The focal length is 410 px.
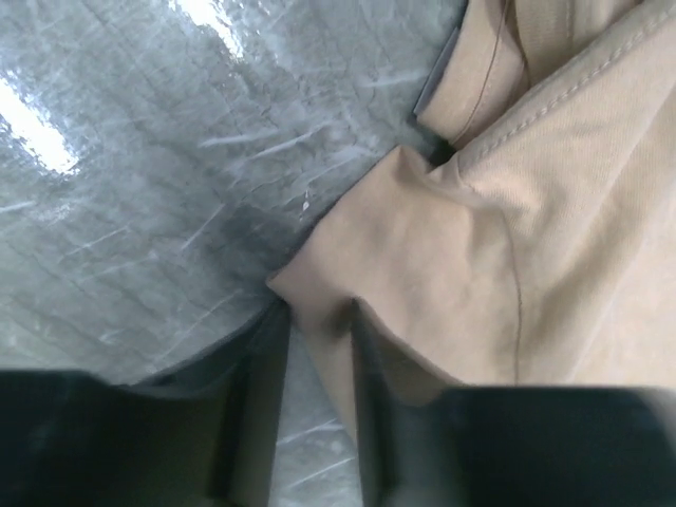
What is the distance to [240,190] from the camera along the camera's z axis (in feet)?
0.44

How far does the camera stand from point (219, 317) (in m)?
0.15

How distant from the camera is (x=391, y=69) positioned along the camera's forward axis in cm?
13.5

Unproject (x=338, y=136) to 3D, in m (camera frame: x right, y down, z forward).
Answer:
(0.001, -0.040, 0.138)

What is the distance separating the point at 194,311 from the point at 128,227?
0.119 feet

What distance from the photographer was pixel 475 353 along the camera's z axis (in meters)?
0.19

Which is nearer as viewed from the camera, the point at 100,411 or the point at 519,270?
the point at 100,411

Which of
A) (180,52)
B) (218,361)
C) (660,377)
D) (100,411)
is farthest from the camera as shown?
(660,377)

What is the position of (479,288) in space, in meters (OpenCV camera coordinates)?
(0.059, 0.014, 0.172)

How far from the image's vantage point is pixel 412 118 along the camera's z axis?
14.4 centimetres

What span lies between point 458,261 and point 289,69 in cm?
9.5

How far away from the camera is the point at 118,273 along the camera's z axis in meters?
0.13

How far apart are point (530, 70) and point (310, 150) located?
8.1 centimetres

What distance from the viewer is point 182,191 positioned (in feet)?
0.42

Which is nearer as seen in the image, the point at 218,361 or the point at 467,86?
the point at 218,361

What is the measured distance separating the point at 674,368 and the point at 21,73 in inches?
15.05

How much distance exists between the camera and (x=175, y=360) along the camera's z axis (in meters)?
0.15

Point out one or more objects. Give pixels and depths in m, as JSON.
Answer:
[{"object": "tan t-shirt", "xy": [507, 211], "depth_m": 0.135}]
